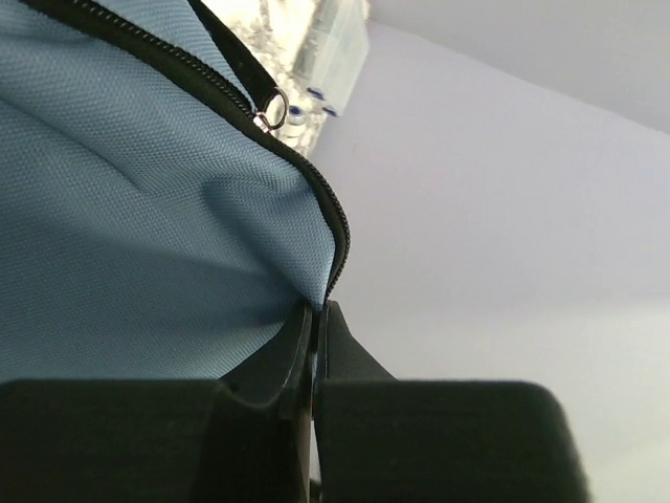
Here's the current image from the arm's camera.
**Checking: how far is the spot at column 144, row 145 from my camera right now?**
I'd say 4.6 inches.

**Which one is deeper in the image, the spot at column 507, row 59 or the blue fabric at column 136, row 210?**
The spot at column 507, row 59 sits farther back.

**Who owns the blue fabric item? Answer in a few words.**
Can't tell from the photo.

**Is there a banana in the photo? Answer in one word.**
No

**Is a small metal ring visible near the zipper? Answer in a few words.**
Yes, there is one.

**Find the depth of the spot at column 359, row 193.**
34.1 inches, roughly.

